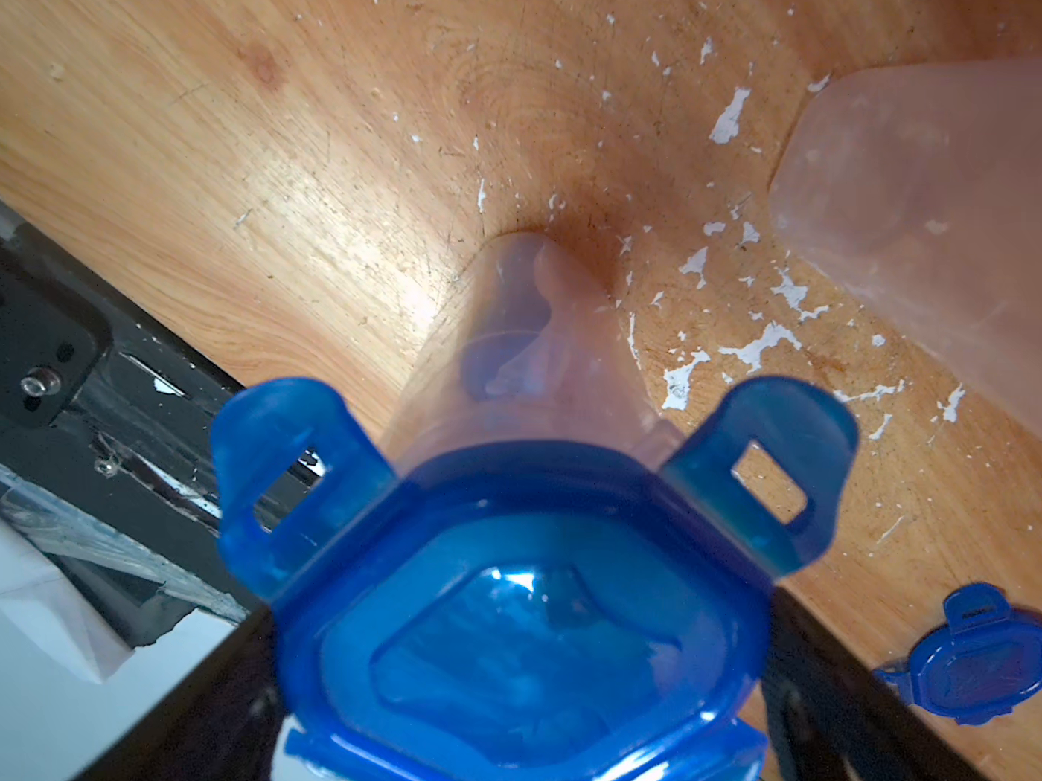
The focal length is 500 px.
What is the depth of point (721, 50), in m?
0.181
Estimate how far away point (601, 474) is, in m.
0.071
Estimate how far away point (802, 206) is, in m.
0.199
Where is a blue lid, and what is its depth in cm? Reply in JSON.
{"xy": [522, 601], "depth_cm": 7.7}
